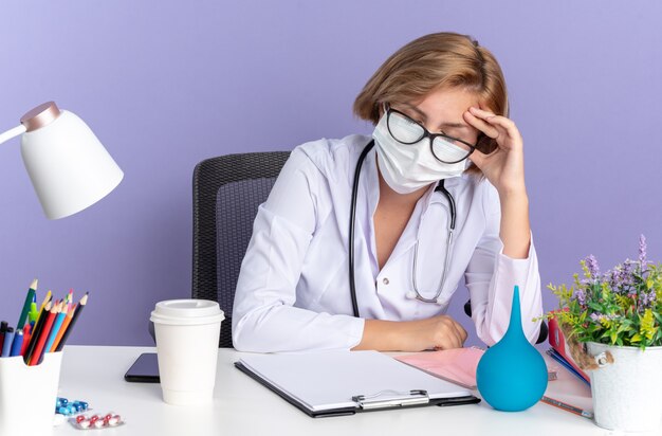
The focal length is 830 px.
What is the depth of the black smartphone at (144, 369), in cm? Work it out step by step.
Edges: (124, 376), (159, 376)
Real span parallel to the image plane ≈ 5.3 cm
Span in the image = 159 − 124 = 35 px
Distance from the camera = focal length × real span ÷ span in the image = 830 × 5.3 ÷ 35 = 125.7 cm
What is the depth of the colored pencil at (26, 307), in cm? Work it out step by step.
Edges: (37, 279), (20, 329)
Real span parallel to the image plane ≈ 6.2 cm
Span in the image = √((37 − 20)² + (329 − 279)²) = 53 px
Distance from the camera = focal length × real span ÷ span in the image = 830 × 6.2 ÷ 53 = 97.1 cm
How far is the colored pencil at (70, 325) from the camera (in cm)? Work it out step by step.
Edges: (87, 292), (57, 351)
Real span parallel to the image plane ≈ 7.8 cm
Span in the image = √((87 − 57)² + (351 − 292)²) = 66 px
Distance from the camera = focal length × real span ÷ span in the image = 830 × 7.8 ÷ 66 = 98.1 cm
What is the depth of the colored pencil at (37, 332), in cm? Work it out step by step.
Edges: (45, 307), (30, 365)
Real span parallel to the image plane ≈ 6.9 cm
Span in the image = √((45 − 30)² + (365 − 307)²) = 60 px
Distance from the camera = focal length × real span ÷ span in the image = 830 × 6.9 ÷ 60 = 95.5 cm
